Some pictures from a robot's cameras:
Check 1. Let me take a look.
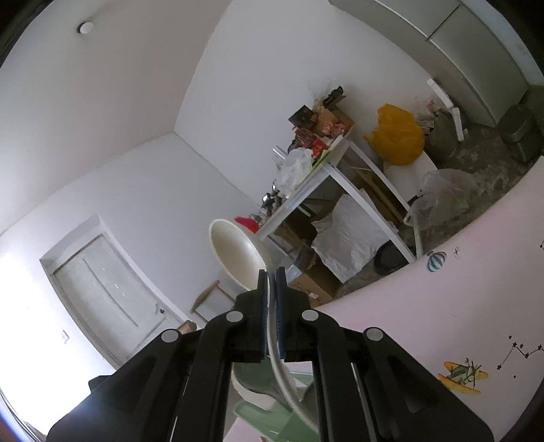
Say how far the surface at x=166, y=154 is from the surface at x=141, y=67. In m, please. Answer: 1.26 m
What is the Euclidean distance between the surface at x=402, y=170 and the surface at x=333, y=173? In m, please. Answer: 0.91 m
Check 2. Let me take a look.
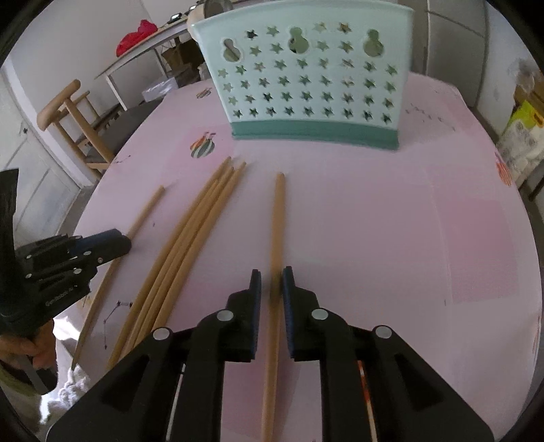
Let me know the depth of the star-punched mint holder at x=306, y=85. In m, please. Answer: 0.15 m
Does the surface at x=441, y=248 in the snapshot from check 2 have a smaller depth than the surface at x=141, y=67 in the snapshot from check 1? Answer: yes
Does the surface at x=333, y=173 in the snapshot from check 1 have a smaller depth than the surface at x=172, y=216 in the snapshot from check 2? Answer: no
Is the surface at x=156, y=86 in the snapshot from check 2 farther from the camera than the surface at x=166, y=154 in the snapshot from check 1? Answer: no
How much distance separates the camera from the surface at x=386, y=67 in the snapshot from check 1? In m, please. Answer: 1.22 m
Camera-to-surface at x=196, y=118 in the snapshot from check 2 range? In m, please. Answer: 0.29 m
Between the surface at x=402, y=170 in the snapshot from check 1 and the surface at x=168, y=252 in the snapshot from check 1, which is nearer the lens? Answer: the surface at x=402, y=170 in the snapshot from check 1
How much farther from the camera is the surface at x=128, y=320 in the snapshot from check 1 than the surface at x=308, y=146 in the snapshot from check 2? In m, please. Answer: 1.25 m
